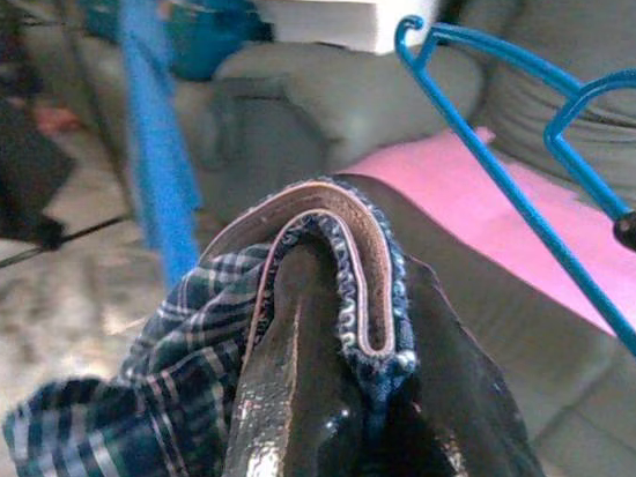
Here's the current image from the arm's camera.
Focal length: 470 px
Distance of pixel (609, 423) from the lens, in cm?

67.1

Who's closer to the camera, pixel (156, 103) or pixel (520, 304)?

pixel (520, 304)

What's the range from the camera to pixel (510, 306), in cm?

68.9

